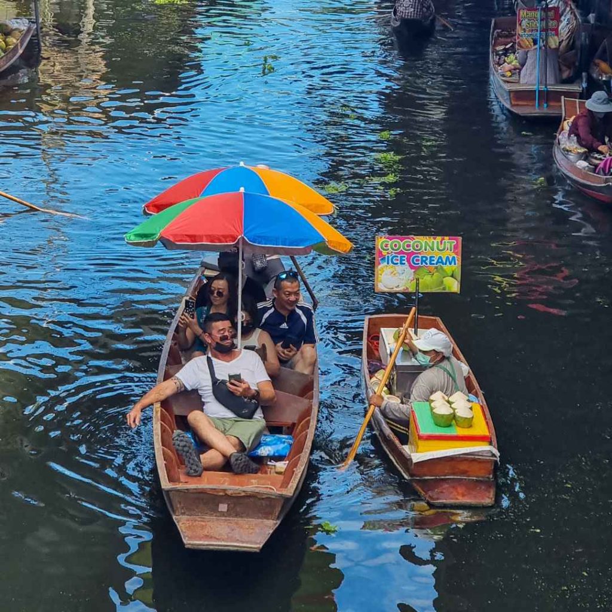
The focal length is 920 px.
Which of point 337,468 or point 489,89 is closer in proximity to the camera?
point 337,468

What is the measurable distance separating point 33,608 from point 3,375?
4.30 meters

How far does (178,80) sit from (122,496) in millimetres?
19544

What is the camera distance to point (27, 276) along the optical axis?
1438cm

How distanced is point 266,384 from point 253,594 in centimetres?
212

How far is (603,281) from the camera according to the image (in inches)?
579

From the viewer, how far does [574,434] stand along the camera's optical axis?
10.6 metres

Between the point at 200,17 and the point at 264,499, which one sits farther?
the point at 200,17

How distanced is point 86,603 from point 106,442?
8.27ft

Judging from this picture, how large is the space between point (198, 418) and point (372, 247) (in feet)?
25.8

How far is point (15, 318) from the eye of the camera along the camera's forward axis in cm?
1309

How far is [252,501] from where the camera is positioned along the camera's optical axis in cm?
775

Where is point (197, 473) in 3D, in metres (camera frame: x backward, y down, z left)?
(-8.24, 1.49, 0.97)

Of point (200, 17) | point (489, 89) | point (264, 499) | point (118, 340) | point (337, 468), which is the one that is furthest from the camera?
point (200, 17)

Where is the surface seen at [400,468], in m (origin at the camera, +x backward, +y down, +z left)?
(-9.50, 1.67, -0.98)

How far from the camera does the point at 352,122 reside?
2316 centimetres

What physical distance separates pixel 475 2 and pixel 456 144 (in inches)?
820

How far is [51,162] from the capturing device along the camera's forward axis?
19.7m

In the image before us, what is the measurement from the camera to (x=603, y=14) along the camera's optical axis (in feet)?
87.0

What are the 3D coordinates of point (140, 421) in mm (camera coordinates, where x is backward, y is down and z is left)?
(-9961, 1249, 1791)

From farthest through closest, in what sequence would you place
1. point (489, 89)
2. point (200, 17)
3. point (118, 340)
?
point (200, 17), point (489, 89), point (118, 340)

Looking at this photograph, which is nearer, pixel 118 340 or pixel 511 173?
pixel 118 340

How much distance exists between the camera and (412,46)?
3139 centimetres
